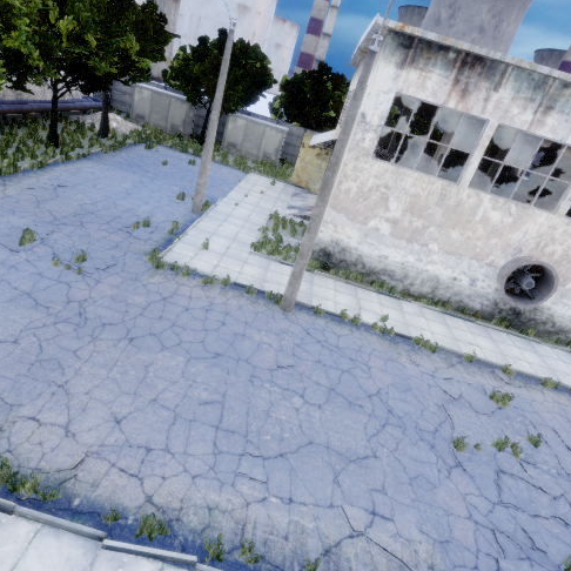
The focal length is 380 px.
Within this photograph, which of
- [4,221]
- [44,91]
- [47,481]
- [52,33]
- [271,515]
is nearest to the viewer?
[47,481]

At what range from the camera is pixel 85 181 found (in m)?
18.6

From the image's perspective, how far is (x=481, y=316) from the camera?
17644 mm

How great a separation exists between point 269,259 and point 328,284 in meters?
2.86

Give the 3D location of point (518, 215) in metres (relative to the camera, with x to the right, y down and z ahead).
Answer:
(9.61, -2.96, 15.55)

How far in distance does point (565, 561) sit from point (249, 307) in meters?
9.81

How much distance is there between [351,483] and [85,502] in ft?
17.0

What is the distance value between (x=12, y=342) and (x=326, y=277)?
1166 cm

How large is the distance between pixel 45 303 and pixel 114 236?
4.93 meters

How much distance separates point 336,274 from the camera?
17.3 m

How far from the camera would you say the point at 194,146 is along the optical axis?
103 feet

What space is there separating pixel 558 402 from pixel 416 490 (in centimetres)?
813

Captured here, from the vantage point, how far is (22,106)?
76.3ft

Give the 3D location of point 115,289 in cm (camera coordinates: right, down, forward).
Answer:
(-538, 8, 1183)

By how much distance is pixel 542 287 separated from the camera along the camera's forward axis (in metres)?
16.8

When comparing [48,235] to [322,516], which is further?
[48,235]

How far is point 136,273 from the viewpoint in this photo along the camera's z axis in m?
13.0

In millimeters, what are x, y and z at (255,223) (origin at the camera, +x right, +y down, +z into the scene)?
(-1648, -3447, 20244)

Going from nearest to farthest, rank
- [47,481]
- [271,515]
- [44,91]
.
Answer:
[47,481], [271,515], [44,91]

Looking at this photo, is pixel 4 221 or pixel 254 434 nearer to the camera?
pixel 254 434

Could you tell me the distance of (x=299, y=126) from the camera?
38.6 m

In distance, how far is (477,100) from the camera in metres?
13.7

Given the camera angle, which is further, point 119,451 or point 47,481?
point 119,451
